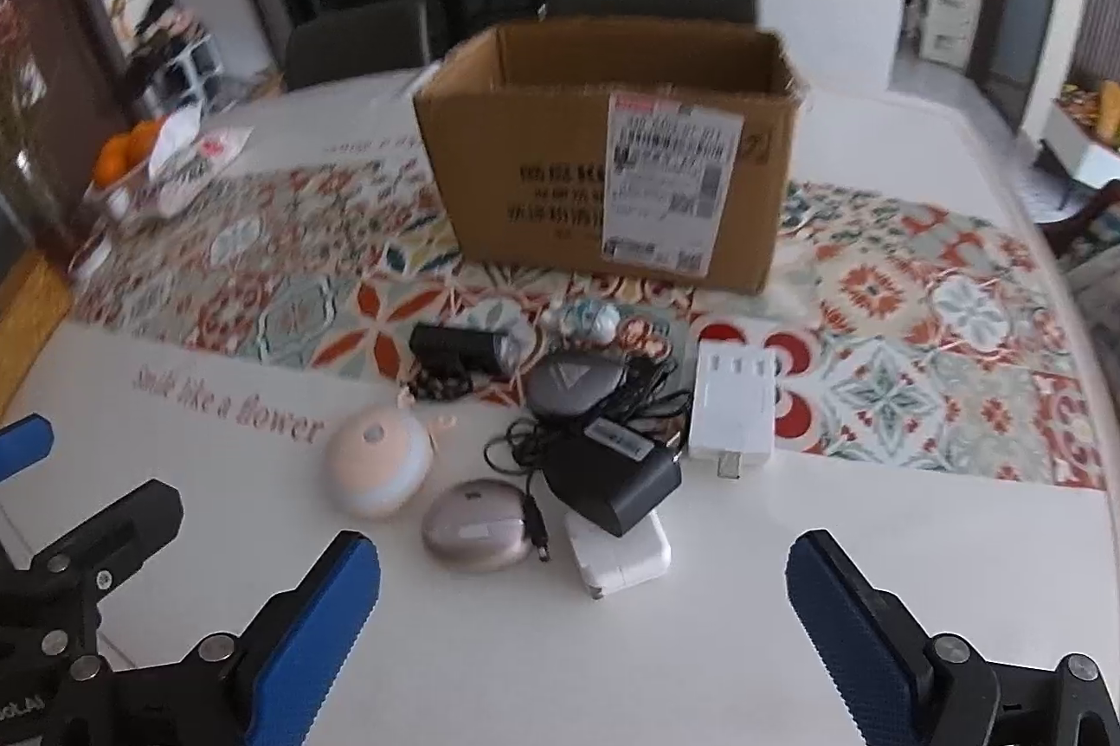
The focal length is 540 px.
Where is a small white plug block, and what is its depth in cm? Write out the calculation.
Position in the image: (621, 556)
Endpoints: (575, 558), (662, 527)
Size in the image = √((662 - 575)² + (558 - 527)²) = 92 px
True size ≈ 4.4 cm
Depth = focal length · true size / size in the image = 540 · 4.4 / 92 = 25.8 cm
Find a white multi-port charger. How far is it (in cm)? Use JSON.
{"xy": [734, 404], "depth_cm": 29.9}
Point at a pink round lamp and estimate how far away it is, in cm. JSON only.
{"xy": [379, 458], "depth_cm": 28.4}
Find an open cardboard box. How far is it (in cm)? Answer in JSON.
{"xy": [608, 166], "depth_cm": 30.4}
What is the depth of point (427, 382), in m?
0.34
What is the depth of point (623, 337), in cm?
35.6
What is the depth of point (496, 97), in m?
0.28
